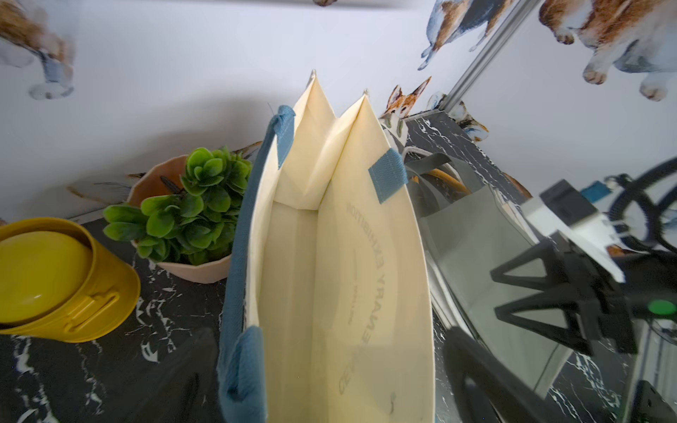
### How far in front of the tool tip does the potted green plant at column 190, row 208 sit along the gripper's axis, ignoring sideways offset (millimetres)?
127 millimetres

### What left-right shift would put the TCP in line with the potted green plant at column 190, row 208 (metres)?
left: 0.127 metres

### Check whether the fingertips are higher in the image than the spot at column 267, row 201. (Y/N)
N

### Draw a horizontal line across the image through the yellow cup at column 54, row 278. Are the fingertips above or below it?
below

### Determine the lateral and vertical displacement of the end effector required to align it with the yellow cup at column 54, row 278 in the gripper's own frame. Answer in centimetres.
left: 23.2 centimetres and down: 5.2 centimetres

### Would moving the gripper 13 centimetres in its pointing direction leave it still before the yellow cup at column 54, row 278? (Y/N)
N

